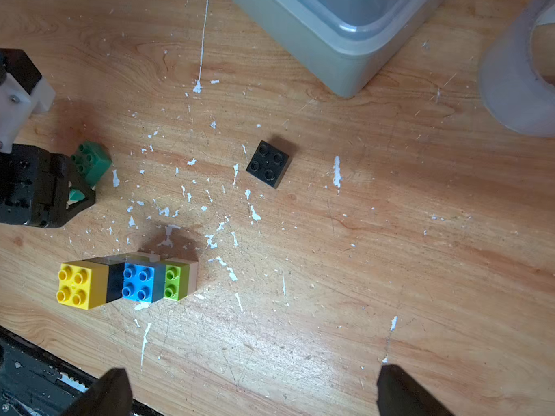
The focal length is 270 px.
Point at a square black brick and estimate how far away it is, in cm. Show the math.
Location: (268, 164)
Edges: (253, 156), (284, 172)
Size in pixels = √((284 - 253)² + (172 - 156)²) = 35 px
Actual size ≈ 3.4 cm
Depth = focal length × actual size / size in pixels = 270 × 3.4 / 35 = 26.2 cm
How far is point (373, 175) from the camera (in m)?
0.254
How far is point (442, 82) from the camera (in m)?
0.239
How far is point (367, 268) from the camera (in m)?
0.256
